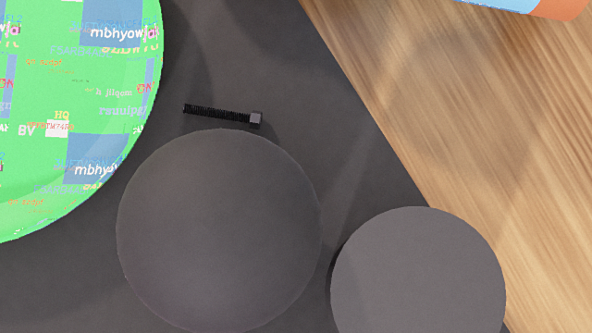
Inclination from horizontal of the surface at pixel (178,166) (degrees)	37
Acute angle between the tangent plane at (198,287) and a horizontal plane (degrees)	36
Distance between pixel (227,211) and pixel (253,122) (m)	0.072
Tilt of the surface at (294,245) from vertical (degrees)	40
